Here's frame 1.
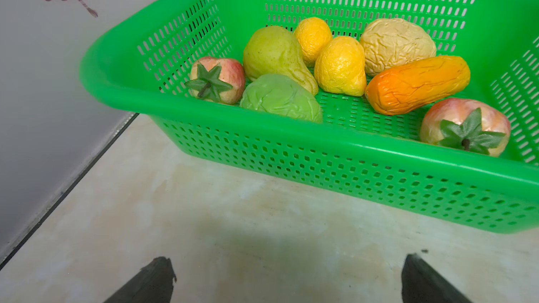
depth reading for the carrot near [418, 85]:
23 cm.
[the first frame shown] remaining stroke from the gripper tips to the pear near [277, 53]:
19 cm.
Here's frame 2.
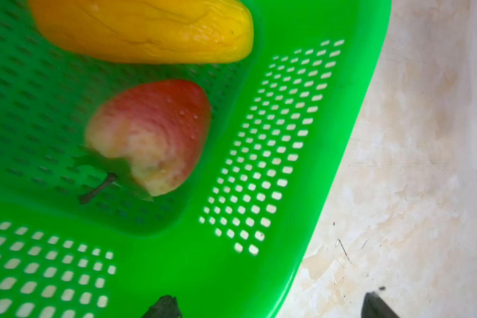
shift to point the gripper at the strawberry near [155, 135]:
Left 6 cm, up 5 cm.
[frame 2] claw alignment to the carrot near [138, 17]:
Left 7 cm, up 10 cm.
